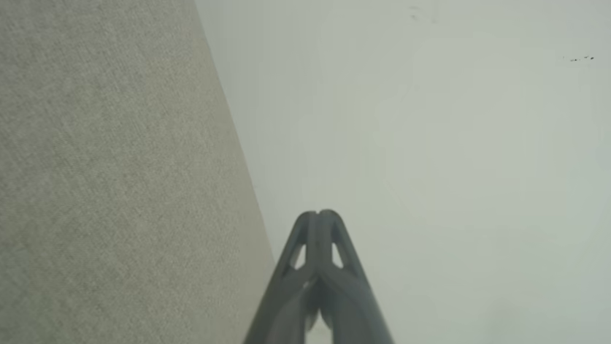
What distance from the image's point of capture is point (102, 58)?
219 mm

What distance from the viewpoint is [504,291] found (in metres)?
0.812

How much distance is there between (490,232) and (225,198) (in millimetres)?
604

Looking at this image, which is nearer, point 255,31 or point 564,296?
point 255,31

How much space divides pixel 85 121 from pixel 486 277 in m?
0.847

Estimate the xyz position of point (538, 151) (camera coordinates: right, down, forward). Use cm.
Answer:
(42.5, -3.9, 62.8)

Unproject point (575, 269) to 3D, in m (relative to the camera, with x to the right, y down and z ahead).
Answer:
(0.618, 0.223, 0.759)

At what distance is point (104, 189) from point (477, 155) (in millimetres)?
610

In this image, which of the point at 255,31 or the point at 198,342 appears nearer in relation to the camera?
the point at 198,342

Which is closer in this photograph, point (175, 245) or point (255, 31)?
point (175, 245)

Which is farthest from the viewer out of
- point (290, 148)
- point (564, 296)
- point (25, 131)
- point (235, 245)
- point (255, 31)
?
point (564, 296)

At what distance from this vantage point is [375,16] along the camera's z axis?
539mm

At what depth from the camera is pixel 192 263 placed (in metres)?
0.285

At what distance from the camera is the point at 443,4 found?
52.3 cm

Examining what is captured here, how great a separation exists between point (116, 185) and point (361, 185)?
0.524 meters

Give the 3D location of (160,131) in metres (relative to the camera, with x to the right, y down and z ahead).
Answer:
(-0.104, -0.029, 0.269)

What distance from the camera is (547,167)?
2.104ft

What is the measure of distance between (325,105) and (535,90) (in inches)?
13.70

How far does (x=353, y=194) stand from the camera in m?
0.703

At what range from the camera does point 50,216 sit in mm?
172

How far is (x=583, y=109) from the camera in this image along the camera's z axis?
1.907ft

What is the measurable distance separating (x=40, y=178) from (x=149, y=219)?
7.8cm

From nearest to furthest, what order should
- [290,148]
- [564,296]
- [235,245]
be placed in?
[235,245] < [290,148] < [564,296]
